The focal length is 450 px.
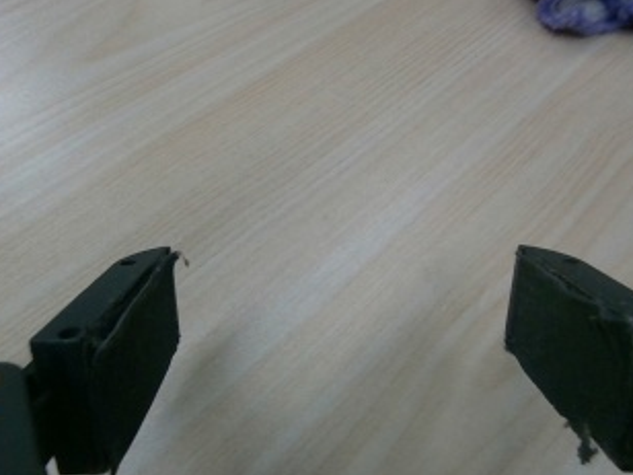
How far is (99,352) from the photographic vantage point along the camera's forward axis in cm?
6.3

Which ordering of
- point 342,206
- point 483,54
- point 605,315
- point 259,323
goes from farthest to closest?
point 483,54 → point 342,206 → point 259,323 → point 605,315

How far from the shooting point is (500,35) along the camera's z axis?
19.8cm

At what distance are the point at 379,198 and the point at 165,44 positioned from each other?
11.0 cm

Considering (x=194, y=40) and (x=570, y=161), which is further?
(x=194, y=40)

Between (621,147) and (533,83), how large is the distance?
42mm

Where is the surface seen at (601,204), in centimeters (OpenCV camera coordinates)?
(9.6, -1.1, 15.1)

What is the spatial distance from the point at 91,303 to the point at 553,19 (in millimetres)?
219

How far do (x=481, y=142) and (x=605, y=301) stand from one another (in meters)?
0.10

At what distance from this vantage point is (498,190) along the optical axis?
151 mm

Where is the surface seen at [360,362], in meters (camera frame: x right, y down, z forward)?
(0.011, 0.033, 0.116)

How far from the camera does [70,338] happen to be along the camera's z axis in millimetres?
63

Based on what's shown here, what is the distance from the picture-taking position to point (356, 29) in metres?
0.19

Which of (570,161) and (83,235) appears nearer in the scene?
(83,235)

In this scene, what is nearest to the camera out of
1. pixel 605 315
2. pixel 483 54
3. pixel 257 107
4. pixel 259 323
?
pixel 605 315

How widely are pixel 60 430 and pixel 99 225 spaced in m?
0.08

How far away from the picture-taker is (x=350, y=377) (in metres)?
0.11

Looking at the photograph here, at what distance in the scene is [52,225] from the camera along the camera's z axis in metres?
0.13

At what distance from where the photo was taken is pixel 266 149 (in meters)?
0.15

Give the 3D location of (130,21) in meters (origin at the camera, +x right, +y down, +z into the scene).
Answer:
(-0.078, -0.091, 0.185)

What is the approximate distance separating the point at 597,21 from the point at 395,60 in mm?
98

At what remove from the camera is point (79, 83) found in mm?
164

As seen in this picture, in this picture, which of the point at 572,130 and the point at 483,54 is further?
the point at 483,54
